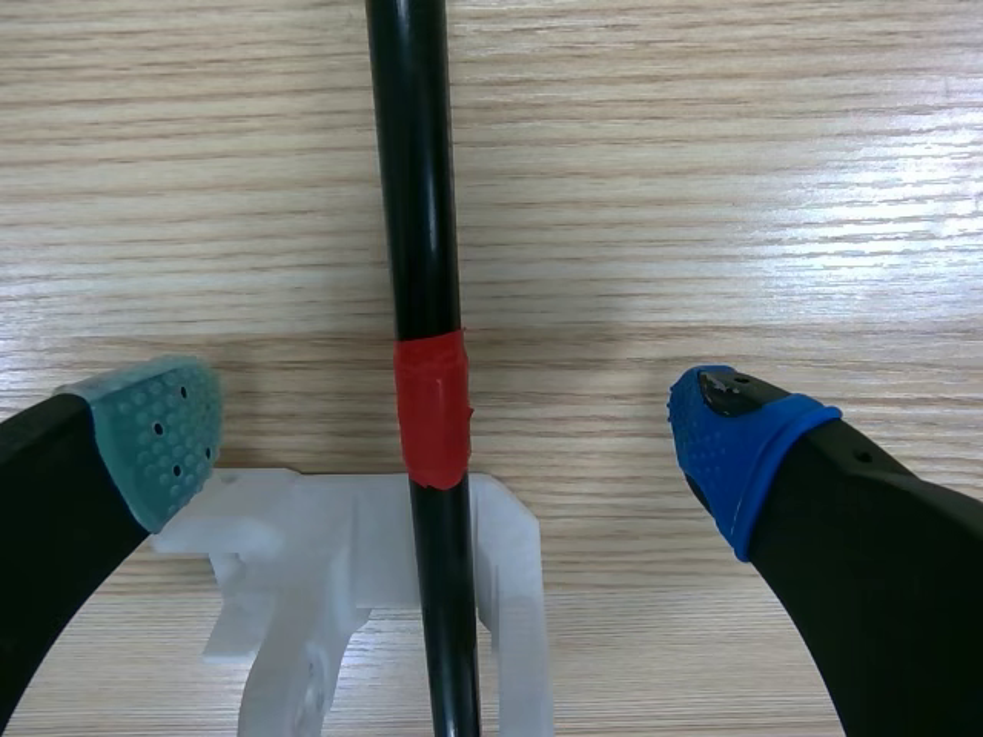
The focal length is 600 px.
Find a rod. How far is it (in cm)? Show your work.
Pixel: (413, 185)
Opposite edges: (395, 370), (465, 365)
Size in pixels = √((465 − 395)² + (370 − 365)²) = 70 px
Real size ≈ 1.2 cm
Depth = focal length × real size / size in pixels = 600 × 1.2 / 70 = 10.3 cm
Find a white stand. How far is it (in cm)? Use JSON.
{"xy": [309, 567], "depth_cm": 13.2}
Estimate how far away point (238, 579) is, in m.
0.144
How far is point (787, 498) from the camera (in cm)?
8.6
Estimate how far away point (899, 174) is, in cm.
12.1
